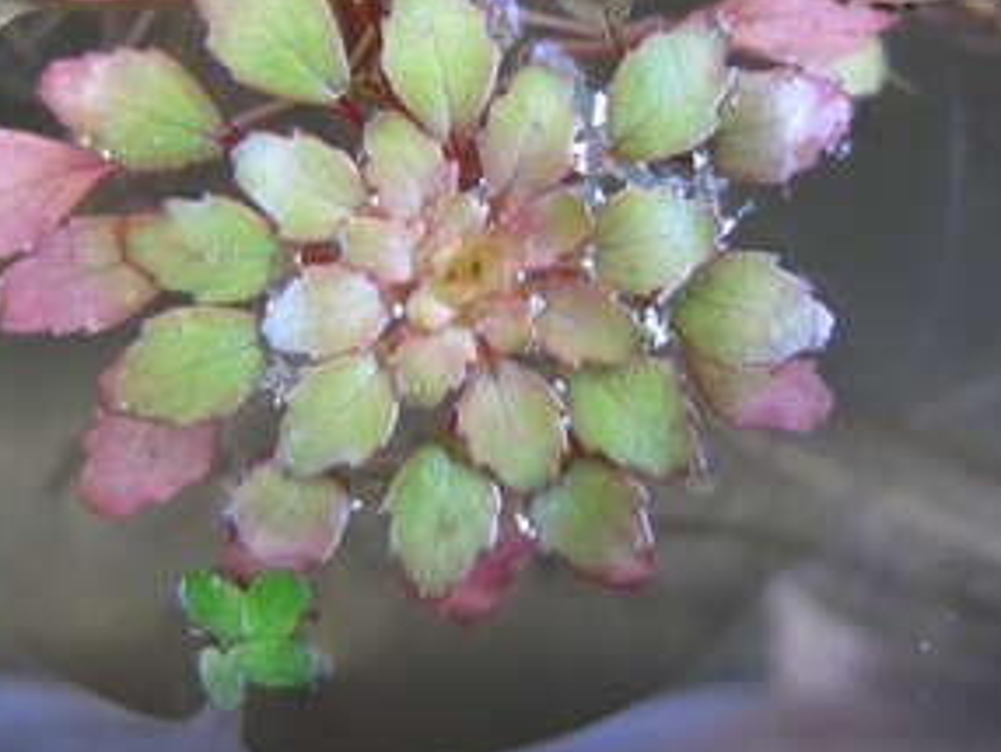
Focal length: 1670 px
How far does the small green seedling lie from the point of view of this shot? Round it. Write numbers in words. five inches
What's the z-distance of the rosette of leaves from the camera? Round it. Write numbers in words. five inches
